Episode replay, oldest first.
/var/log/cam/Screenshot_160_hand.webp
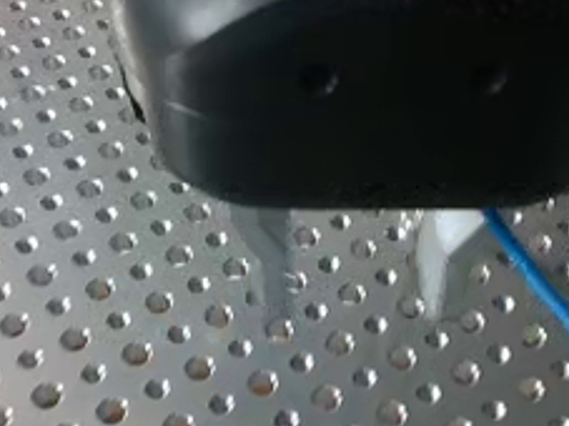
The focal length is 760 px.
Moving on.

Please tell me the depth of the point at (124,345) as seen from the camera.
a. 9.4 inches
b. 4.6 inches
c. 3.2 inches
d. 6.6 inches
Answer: a.
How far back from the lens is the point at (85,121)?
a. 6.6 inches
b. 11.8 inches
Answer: b.
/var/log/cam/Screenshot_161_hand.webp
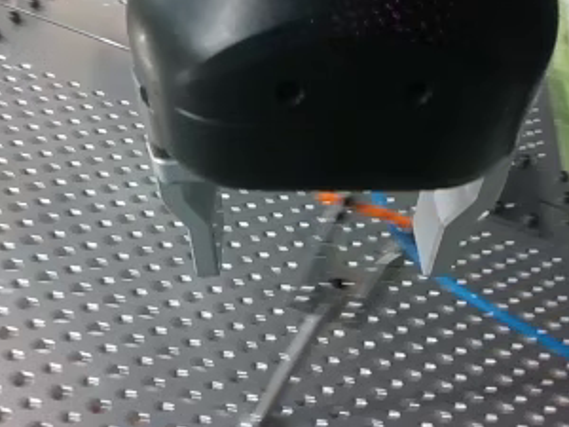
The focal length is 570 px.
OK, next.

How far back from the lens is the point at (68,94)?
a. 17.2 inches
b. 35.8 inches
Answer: a.
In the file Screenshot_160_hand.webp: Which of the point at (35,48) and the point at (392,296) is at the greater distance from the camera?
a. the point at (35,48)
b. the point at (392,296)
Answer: a.
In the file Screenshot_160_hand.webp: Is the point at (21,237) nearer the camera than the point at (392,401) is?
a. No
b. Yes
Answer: a.
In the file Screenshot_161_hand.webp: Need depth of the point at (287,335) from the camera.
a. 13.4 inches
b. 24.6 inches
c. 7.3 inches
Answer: a.
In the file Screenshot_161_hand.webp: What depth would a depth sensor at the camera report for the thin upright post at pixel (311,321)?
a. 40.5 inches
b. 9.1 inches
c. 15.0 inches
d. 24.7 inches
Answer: b.
